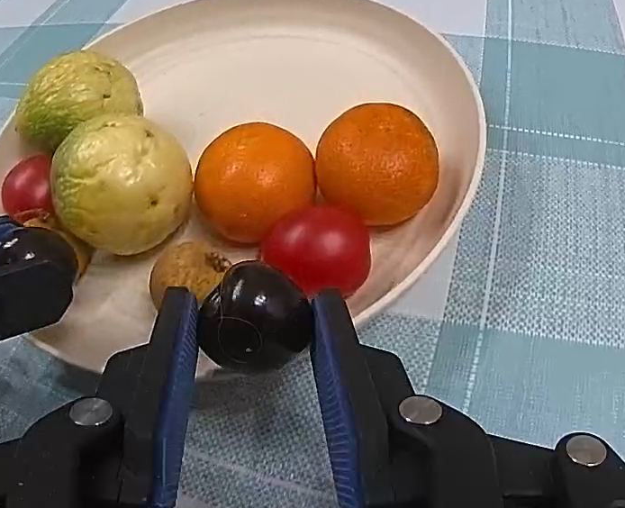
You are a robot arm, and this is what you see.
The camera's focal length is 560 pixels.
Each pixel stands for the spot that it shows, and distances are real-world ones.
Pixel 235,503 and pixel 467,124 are 0.142 m apart.
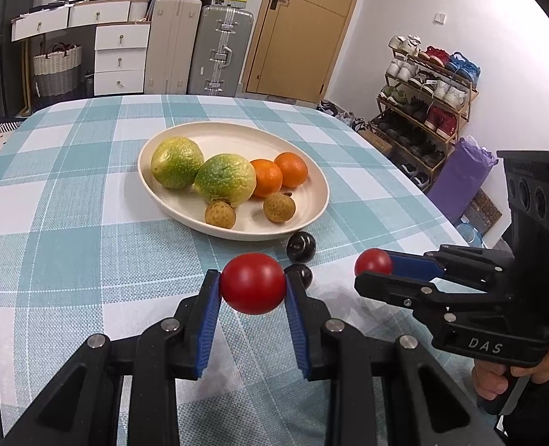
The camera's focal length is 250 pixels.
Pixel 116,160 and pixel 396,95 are 2.083 m apart.
